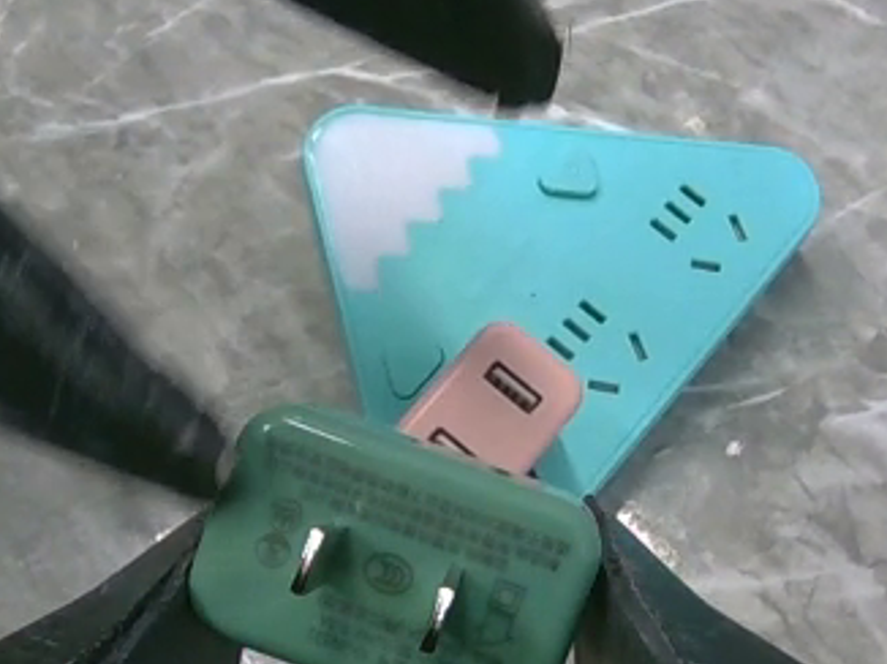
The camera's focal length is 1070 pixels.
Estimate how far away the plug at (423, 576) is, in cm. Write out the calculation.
True size: about 4.0 cm
Endpoints: (219, 500), (573, 633)
Size in pixels = sqrt((573 - 219)^2 + (633 - 500)^2) = 378 px
Distance from the camera = focal length * true size / size in pixels = 1070 * 4.0 / 378 = 11.3 cm
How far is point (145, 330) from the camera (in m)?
0.322
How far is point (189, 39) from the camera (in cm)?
36.1
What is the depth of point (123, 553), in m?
0.298
